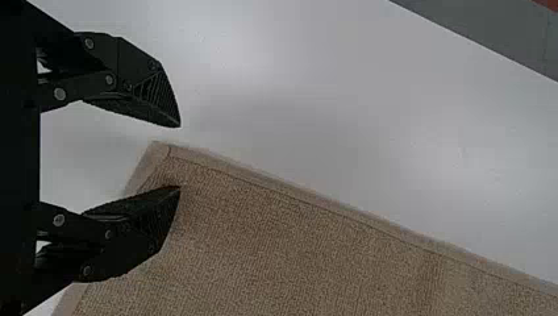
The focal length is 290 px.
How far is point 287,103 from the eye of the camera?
0.24m

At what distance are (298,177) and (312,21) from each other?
0.15 meters

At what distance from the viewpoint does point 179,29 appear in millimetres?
242

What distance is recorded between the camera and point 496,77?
0.28 meters

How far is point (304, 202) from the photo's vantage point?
0.700 ft

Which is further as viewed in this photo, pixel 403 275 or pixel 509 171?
pixel 509 171

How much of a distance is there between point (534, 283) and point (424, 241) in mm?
95

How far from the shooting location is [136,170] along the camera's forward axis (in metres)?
0.20

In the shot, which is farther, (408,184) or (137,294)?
(408,184)

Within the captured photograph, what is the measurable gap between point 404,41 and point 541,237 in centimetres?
20.6

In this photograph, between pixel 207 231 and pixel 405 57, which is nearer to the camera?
pixel 207 231

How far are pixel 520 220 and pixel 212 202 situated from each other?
252 millimetres

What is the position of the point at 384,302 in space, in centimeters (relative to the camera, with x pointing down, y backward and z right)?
(10.3, -20.0, 7.5)

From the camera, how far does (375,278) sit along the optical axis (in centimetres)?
20.4

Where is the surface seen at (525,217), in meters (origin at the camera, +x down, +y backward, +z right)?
(0.051, -0.237, 0.207)

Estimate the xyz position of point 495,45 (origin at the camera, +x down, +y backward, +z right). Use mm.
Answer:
(-557, -1409, 1081)

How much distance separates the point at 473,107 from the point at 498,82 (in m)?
0.04

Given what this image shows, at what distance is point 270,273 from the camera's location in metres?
0.20

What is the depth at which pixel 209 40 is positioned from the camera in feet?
0.80

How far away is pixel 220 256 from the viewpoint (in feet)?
0.64

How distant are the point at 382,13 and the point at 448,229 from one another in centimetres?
20.8

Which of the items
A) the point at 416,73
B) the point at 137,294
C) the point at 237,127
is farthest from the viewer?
the point at 416,73

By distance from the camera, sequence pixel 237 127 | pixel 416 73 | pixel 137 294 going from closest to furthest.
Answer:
pixel 137 294 < pixel 237 127 < pixel 416 73
